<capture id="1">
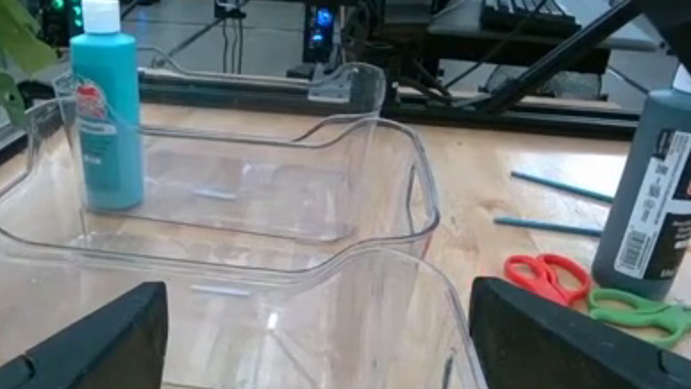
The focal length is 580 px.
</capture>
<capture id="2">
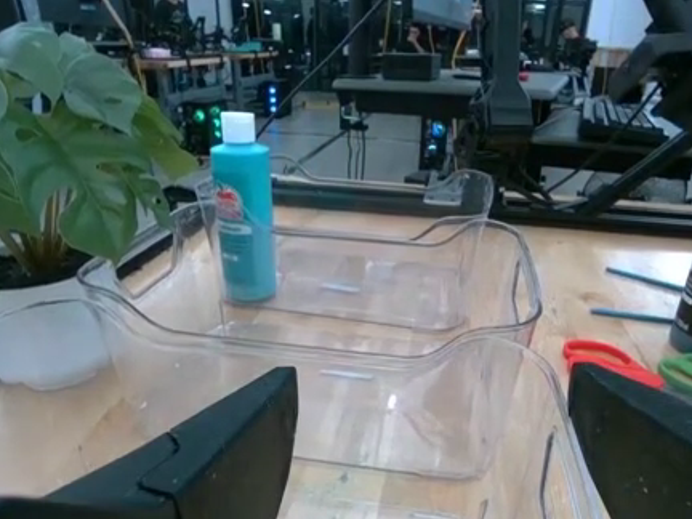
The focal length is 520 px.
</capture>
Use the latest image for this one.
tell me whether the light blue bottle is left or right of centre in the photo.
left
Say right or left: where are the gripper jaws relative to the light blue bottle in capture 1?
right
